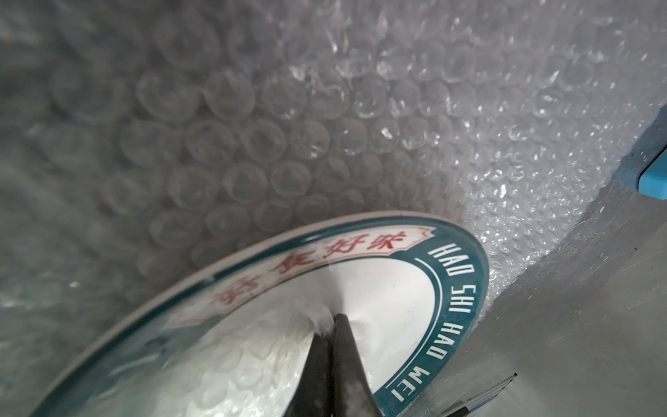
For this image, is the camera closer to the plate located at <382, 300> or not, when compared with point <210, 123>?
no

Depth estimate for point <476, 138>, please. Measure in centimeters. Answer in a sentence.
Point <476, 138> lies at roughly 8.4 centimeters from the camera.

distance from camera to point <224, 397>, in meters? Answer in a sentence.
Point <224, 397> is at a depth of 0.089 meters.

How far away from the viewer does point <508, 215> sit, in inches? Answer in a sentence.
Point <508, 215> has a depth from the camera of 4.7 inches.

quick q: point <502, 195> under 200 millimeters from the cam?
yes

